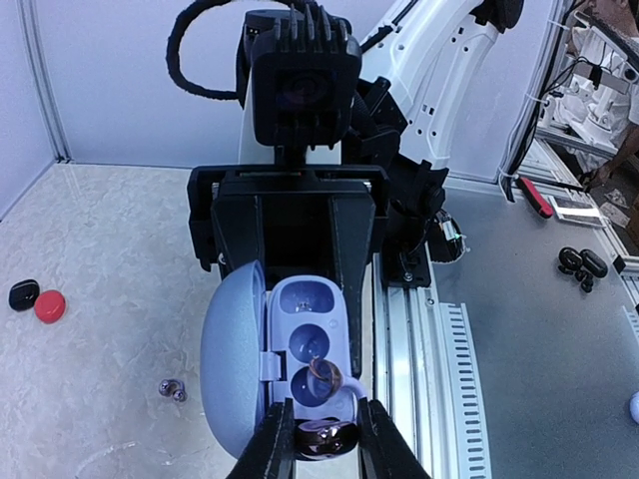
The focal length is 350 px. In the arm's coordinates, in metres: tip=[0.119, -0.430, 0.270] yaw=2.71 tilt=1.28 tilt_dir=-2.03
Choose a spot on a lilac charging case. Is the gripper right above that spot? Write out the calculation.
Lilac charging case: at (261, 346)
Spot straight below the gripper: (324, 417)
Error right in the picture ≈ -0.019 m
Error up in the picture ≈ 0.014 m
Picture right, in the arm's axes = (cos(yaw), sin(yaw)) = (cos(2.71), sin(2.71)) = (-0.908, 0.418)
Picture up, in the arm's axes = (-sin(yaw), cos(yaw)) = (-0.418, -0.908)
Move = error right × picture right + error up × picture up = -0.019 × (-0.908, 0.418) + 0.014 × (-0.418, -0.908) = (0.011, -0.021) m
New position = tip + move = (0.119, -0.430) + (0.011, -0.021) = (0.130, -0.451) m
Distance to move = √(0.011² + (-0.021)²) = 0.024 m
Lined up (within 0.02 m)? 0.024 ≥ 0.02, so no
